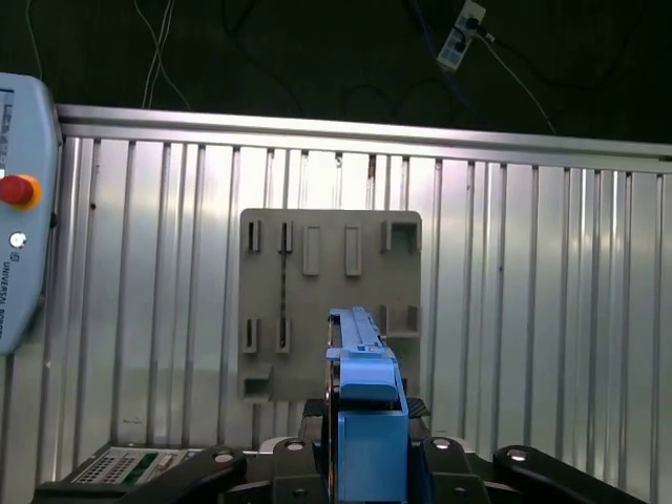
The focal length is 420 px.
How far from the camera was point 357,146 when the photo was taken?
1.615 feet

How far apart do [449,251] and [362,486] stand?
40.2cm

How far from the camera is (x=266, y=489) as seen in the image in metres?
0.101

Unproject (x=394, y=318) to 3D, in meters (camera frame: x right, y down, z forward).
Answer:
(0.068, 0.069, 0.469)

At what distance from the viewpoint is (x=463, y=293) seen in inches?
19.46

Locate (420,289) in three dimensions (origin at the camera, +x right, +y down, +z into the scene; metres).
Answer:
(0.102, 0.038, 0.492)

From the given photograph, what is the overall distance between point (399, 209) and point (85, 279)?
37.1cm

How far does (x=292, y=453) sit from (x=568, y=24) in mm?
1733

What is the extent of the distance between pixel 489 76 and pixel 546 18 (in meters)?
0.288

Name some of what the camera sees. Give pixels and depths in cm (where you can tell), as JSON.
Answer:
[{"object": "grey fixture plate", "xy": [331, 305]}, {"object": "teach pendant", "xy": [21, 209], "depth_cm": 43.1}, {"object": "disk", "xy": [362, 398], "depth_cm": 12.6}]

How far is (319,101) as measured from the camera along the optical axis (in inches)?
52.77

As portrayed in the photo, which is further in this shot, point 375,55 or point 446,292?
point 375,55

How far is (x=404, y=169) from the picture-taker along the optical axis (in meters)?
0.500

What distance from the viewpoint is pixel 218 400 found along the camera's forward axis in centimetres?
47.4

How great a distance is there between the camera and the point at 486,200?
502 millimetres

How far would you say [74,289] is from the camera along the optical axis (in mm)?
470

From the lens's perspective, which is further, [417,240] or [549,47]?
[549,47]

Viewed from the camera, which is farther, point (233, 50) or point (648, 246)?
point (233, 50)
